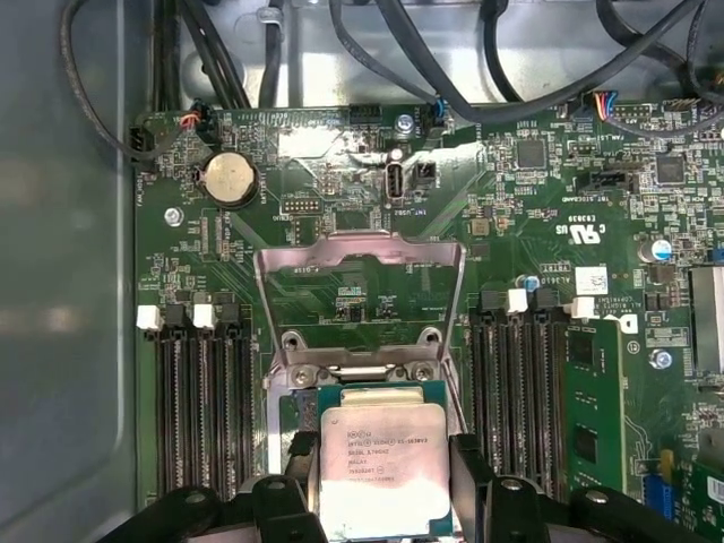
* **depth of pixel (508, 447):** 7 in.
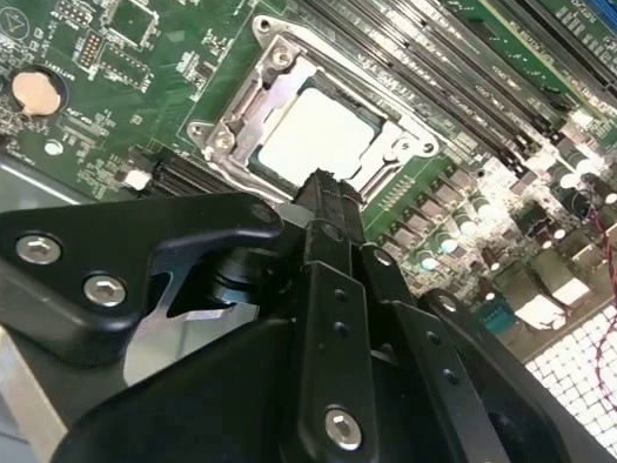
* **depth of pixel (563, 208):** 10 in.
